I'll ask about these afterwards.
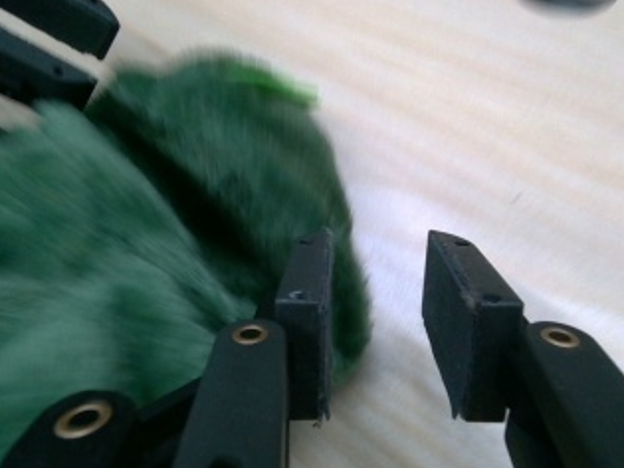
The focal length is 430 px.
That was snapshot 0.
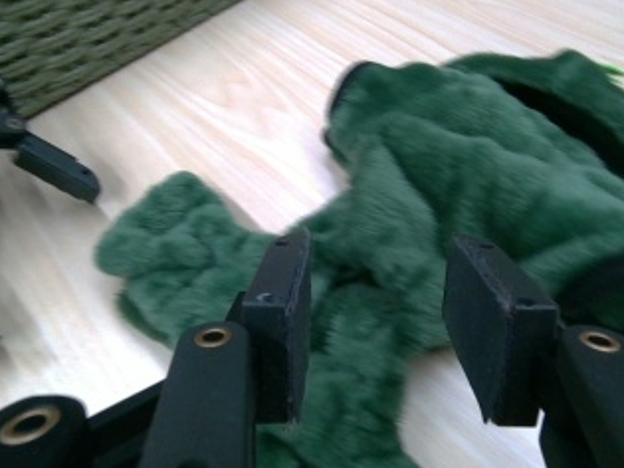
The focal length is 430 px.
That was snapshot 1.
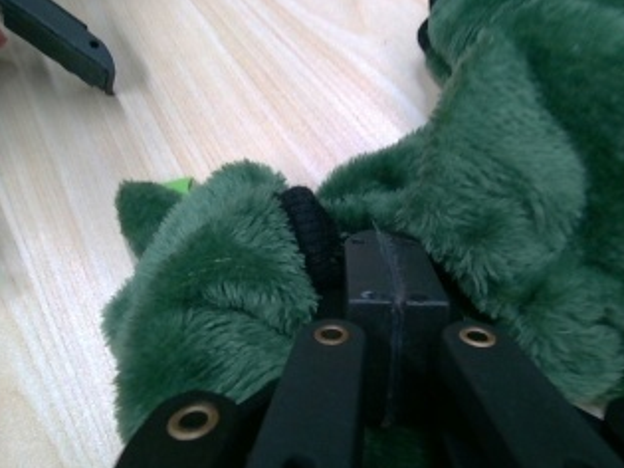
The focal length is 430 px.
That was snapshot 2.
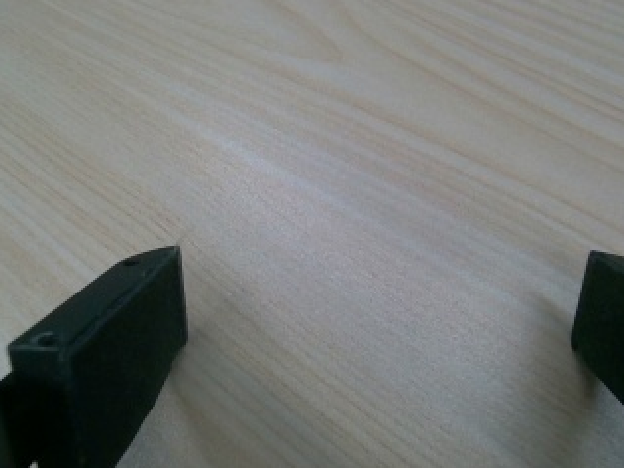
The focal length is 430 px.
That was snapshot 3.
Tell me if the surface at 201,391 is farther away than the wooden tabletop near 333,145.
No.
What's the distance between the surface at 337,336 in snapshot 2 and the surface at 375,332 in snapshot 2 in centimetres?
Around 0.8 centimeters.
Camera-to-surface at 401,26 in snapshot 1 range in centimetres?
Around 29.5 centimeters.
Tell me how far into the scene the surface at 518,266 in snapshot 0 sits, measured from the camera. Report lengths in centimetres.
Around 13.7 centimeters.
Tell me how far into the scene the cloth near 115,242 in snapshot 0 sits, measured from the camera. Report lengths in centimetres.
Around 8.9 centimeters.
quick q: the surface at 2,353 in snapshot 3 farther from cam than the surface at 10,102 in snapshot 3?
No.
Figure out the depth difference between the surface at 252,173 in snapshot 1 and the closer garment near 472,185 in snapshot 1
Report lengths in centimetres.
Around 8.7 centimeters.
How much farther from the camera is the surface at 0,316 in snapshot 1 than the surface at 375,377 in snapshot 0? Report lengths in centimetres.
8.9 centimeters.
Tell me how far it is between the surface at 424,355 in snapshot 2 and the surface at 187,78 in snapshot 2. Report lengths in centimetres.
Around 15.3 centimeters.
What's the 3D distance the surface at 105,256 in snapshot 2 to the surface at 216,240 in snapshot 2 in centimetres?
Around 8.0 centimeters.
